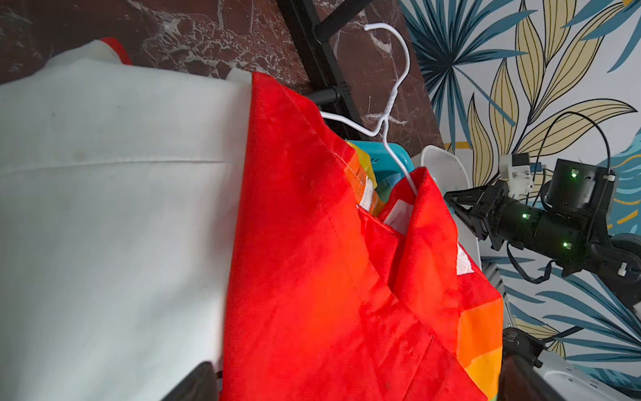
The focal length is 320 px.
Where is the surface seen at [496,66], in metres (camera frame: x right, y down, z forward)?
(0.384, -0.273, 0.647)

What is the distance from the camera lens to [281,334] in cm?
16.9

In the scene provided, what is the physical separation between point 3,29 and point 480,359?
0.467 m

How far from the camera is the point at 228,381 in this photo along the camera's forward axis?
16.2 cm

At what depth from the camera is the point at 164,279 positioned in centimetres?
16.0

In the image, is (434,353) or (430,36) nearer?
(434,353)

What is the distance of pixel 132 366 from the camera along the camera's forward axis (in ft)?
0.502

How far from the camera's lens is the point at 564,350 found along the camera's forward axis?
690 millimetres

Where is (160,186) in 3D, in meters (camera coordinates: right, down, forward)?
(-0.076, -0.007, 0.168)

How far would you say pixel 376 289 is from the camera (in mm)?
211

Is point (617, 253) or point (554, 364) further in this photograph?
point (554, 364)

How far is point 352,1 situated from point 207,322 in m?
0.384

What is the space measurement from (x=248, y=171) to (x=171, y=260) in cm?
5.4

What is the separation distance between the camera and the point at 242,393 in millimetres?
163

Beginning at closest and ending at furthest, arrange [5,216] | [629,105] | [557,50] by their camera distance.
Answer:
1. [5,216]
2. [629,105]
3. [557,50]

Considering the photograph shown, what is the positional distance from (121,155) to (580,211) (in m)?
0.464

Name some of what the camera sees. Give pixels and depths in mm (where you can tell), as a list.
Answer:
- red fabric (323, 275): 181 mm
- white hanger (390, 103)

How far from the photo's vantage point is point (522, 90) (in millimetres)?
622
